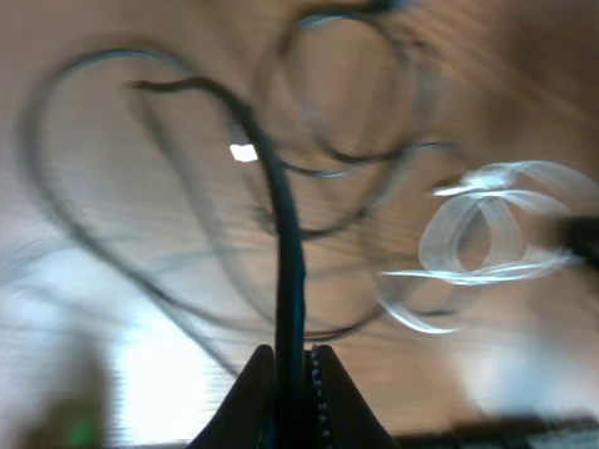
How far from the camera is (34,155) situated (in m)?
0.263

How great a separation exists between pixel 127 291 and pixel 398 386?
0.299 m

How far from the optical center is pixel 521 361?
0.511m

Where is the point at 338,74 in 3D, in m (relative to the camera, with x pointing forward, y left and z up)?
(0.332, -0.032, 0.123)

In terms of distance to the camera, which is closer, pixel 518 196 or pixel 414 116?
pixel 414 116

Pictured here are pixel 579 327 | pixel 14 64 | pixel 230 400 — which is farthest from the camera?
pixel 579 327

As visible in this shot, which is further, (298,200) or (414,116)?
(414,116)

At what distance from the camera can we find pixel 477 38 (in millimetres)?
377

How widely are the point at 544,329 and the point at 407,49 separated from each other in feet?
1.302

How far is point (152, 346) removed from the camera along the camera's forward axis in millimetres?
323

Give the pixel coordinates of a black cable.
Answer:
[288, 251]

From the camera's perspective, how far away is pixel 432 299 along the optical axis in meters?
0.429

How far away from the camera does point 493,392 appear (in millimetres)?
505

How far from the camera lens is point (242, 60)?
0.300m

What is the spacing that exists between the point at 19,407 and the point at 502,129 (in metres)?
0.490

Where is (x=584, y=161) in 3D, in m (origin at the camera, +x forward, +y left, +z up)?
(0.472, -0.333, 0.074)

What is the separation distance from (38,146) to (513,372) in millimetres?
561

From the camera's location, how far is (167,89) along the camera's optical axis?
0.935ft
